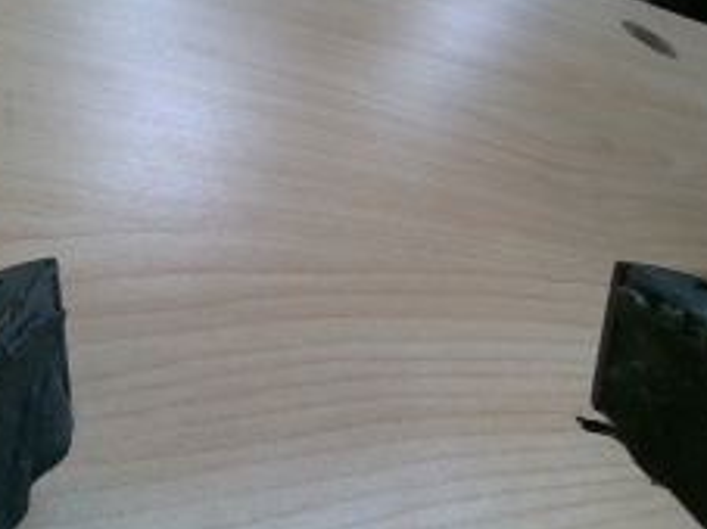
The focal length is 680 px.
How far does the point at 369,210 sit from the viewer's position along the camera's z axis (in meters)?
0.23

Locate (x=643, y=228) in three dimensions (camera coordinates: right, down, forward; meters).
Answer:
(0.118, -0.014, 0.296)

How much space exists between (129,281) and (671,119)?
36.0 cm

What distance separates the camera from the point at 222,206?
0.661ft

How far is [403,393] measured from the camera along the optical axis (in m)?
0.18

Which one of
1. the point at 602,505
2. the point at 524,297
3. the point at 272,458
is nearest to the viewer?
the point at 272,458

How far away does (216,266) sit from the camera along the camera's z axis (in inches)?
7.22

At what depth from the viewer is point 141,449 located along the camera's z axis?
13.7 cm

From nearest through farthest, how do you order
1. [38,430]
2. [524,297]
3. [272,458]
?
[38,430] → [272,458] → [524,297]

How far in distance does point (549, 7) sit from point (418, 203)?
0.30m

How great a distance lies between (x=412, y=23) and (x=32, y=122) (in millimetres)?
219

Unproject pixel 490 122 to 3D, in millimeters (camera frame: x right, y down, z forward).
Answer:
(59, -62, 308)

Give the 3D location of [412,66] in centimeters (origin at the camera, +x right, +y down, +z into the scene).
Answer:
(2.6, -9.0, 31.8)

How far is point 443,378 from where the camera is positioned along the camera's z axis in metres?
0.19

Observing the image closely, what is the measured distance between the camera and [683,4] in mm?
1238

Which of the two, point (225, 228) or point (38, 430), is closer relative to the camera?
point (38, 430)

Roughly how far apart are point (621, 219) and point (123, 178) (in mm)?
203

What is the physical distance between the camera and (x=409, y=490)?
0.16 meters

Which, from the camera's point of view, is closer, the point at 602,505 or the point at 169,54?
the point at 602,505

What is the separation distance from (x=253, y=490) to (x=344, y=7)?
261 millimetres

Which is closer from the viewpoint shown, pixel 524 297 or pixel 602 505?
pixel 602 505

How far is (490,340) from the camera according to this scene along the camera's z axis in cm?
21.0

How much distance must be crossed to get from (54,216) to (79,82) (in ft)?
0.21
